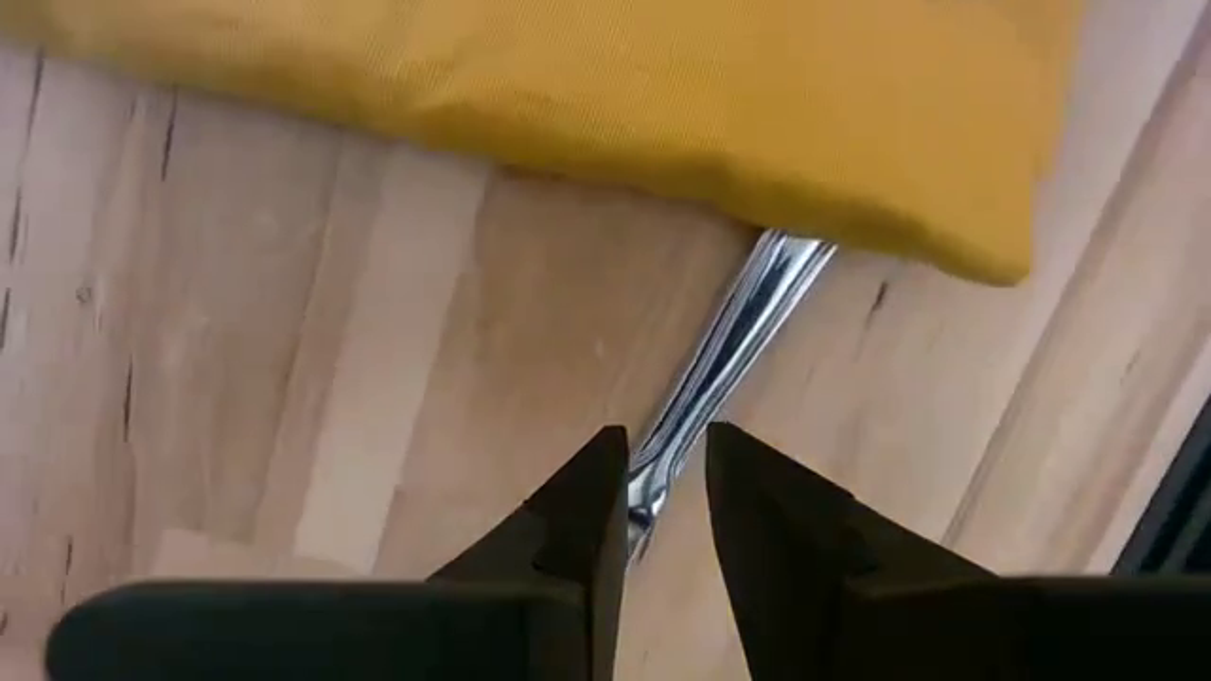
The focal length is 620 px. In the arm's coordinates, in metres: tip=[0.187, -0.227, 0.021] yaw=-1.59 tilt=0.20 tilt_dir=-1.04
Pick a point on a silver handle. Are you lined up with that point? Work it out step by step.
Silver handle: pixel (729, 358)
Where the gripper would land: (628, 390)
Offset right in the picture: about 0.022 m
Offset up in the picture: about 0.009 m
Picture right, in the arm's axes = (cos(yaw), sin(yaw)) = (cos(-1.59), sin(-1.59)) = (-0.019, -1.000)
Picture up, in the arm's axes = (-sin(yaw), cos(yaw)) = (1.000, -0.019)
Move = offset right * picture right + offset up * picture up = 0.022 * (-0.019, -1.000) + 0.009 * (1.000, -0.019) = (0.009, -0.022) m
New position = tip + move = (0.187, -0.227) + (0.009, -0.022) = (0.196, -0.249) m
Distance to move = sqrt(0.009^2 + (-0.022)^2) = 0.024 m
Lined up (within 0.02 m)? 0.024 >= 0.02, so no
